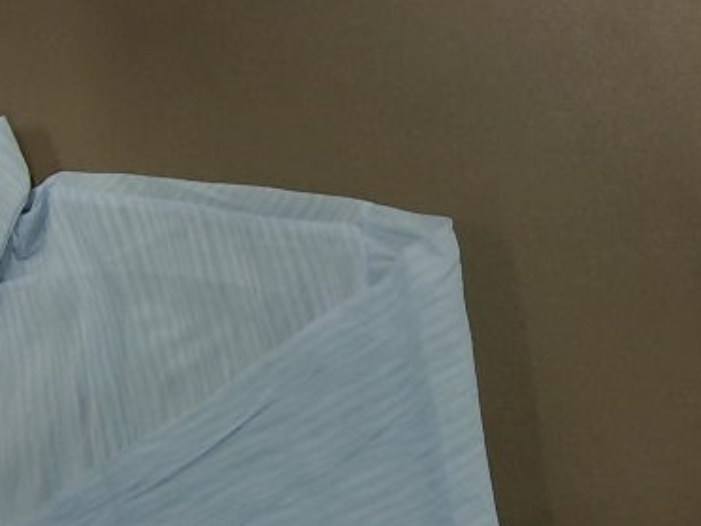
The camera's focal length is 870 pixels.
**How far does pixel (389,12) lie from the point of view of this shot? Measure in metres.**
0.368 m

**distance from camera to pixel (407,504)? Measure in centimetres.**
33.0 cm

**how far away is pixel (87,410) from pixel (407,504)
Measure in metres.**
0.145 m

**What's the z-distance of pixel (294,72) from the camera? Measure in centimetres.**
37.5 cm

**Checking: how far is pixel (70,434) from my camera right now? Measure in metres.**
0.375 m

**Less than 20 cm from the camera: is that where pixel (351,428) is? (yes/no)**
No

